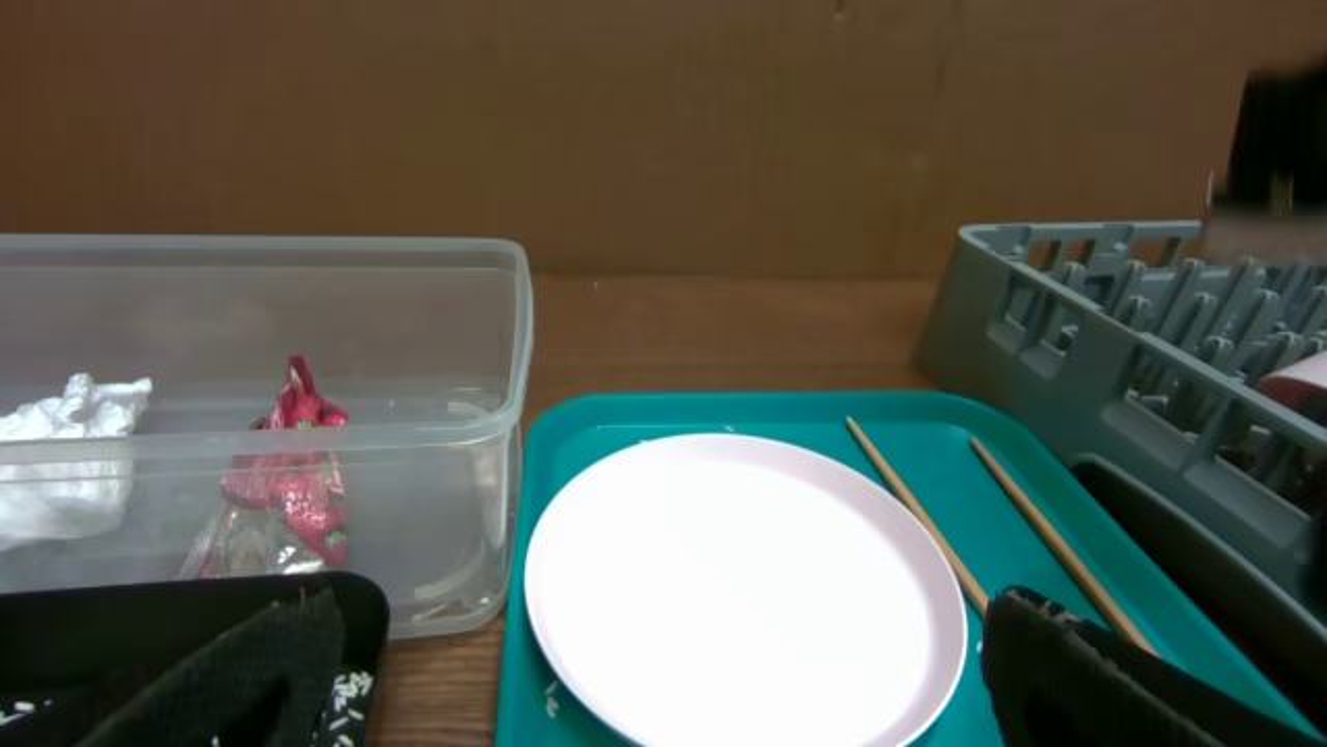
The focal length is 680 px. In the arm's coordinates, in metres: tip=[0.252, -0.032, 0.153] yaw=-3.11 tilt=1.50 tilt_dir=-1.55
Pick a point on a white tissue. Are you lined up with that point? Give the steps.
White tissue: at (63, 499)
Spot straight below the gripper: below the picture
Offset right in the picture ≈ -0.189 m
Offset up in the picture ≈ 0.103 m
Picture right, in the arm's axes = (cos(yaw), sin(yaw)) = (cos(-3.11), sin(-3.11)) = (-1.000, -0.032)
Picture up, in the arm's axes = (-sin(yaw), cos(yaw)) = (0.032, -1.000)
Move = offset right × picture right + offset up × picture up = -0.189 × (-1.000, -0.032) + 0.103 × (0.032, -1.000) = (0.192, -0.097) m
Goal = tip + move = (0.252, -0.032) + (0.192, -0.097) = (0.444, -0.129) m
Length of the move = √(0.192² + (-0.097)²) = 0.215 m
Lined up (within 0.02 m)? 0.215 ≥ 0.02, so no
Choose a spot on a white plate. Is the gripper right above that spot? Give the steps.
White plate: at (743, 600)
Spot straight below the gripper: below the picture
Offset right in the picture ≈ 0.048 m
Offset up in the picture ≈ 0.142 m
Picture right, in the arm's axes = (cos(yaw), sin(yaw)) = (cos(-3.11), sin(-3.11)) = (-1.000, -0.032)
Picture up, in the arm's axes = (-sin(yaw), cos(yaw)) = (0.032, -1.000)
Move = offset right × picture right + offset up × picture up = 0.048 × (-1.000, -0.032) + 0.142 × (0.032, -1.000) = (-0.043, -0.144) m
Goal = tip + move = (0.252, -0.032) + (-0.043, -0.144) = (0.209, -0.176) m
Length of the move = √((-0.043)² + (-0.144)²) = 0.150 m
Lined up (within 0.02 m)? 0.150 ≥ 0.02, so no
